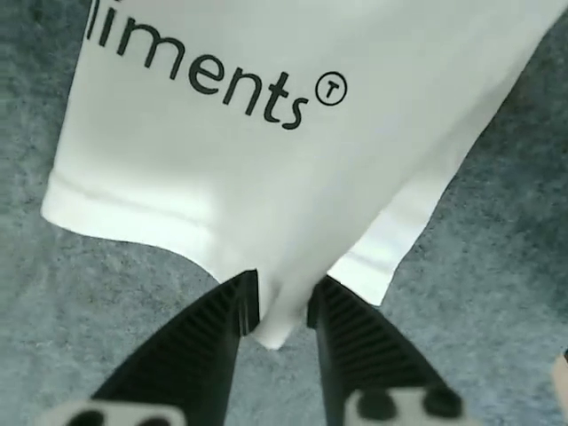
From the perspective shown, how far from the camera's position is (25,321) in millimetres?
193

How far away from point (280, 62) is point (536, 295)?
17.3cm

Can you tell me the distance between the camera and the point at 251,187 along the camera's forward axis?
16.9 centimetres

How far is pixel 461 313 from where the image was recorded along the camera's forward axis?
208mm

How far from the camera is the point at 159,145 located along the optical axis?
159 millimetres

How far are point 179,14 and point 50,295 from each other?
0.138m

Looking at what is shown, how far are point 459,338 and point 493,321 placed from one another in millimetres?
19

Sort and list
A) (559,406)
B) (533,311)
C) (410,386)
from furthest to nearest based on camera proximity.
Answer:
(559,406) → (533,311) → (410,386)

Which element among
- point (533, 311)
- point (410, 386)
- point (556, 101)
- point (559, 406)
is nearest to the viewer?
point (410, 386)

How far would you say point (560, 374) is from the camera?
0.227 m

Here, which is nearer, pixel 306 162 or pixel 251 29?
pixel 251 29

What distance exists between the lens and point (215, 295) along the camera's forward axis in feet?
0.410

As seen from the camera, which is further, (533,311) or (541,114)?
(533,311)

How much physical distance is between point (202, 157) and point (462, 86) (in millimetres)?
107

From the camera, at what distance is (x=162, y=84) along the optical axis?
0.495ft

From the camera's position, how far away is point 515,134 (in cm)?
17.0

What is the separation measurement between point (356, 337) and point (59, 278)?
0.474ft

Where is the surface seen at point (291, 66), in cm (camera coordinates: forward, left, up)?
(15.1, -0.4, 5.5)

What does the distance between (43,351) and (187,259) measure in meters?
0.092

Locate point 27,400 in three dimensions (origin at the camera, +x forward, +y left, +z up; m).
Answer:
(0.216, 0.137, -0.101)

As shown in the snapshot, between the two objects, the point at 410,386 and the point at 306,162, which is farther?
the point at 306,162

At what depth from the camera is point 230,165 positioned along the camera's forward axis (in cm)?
16.5

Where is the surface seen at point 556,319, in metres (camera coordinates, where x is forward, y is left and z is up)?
(0.212, -0.146, -0.056)
